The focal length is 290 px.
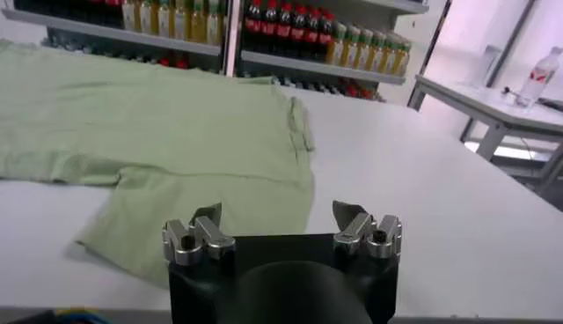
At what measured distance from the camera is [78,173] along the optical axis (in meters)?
0.282

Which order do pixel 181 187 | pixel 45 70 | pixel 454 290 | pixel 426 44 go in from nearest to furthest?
pixel 454 290 < pixel 181 187 < pixel 45 70 < pixel 426 44

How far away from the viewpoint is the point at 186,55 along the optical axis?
1551 millimetres

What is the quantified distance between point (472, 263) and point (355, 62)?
1.390 metres

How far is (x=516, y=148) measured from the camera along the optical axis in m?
2.664

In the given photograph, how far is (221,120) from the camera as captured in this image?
1.462ft

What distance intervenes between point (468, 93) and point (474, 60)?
1.373 meters

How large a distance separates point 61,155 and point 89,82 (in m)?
0.244

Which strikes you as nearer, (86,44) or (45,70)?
(45,70)

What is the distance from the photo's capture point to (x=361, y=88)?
1.691 metres

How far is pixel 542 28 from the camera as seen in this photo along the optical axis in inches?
82.53

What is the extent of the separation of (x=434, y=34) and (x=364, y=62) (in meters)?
0.335

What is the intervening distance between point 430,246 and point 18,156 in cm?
40.6

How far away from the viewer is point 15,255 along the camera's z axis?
19.5cm

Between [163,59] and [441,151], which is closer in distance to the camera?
[441,151]

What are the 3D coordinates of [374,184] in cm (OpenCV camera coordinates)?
(11.3, 2.4, 36.7)

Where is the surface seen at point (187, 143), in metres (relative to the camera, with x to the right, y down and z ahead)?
(-0.121, -0.028, 0.363)

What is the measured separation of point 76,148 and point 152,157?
77 mm

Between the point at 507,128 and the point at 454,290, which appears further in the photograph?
the point at 507,128

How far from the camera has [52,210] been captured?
0.235 meters

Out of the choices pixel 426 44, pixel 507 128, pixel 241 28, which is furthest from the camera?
pixel 426 44

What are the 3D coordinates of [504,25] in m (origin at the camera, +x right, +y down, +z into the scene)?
(1.583, -1.009, 2.083)

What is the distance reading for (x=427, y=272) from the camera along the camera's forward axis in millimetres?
249
